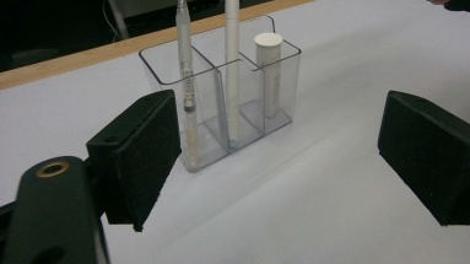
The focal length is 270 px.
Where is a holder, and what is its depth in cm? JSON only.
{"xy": [205, 125], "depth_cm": 22.1}
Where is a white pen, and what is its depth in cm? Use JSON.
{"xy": [183, 14], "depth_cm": 21.8}
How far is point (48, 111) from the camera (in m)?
0.318
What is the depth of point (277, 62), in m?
0.228
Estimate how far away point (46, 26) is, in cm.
157.5
